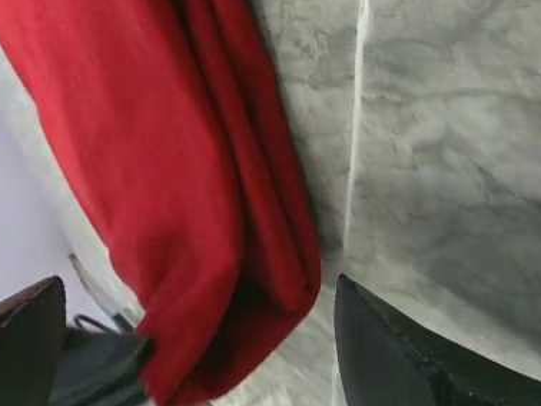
What's the z-distance of the spot at (175, 342) from the camera, in cm? Use a full sentence.

The spot at (175, 342) lies at roughly 18.2 cm from the camera.

What's the z-distance of the spot at (329, 146) from the camera, in cm? Use a full sentence.

The spot at (329, 146) lies at roughly 15.7 cm from the camera.

What's the z-distance of the spot at (362, 212) from the camera, in cm? Use a full sentence.

The spot at (362, 212) lies at roughly 16.0 cm from the camera.

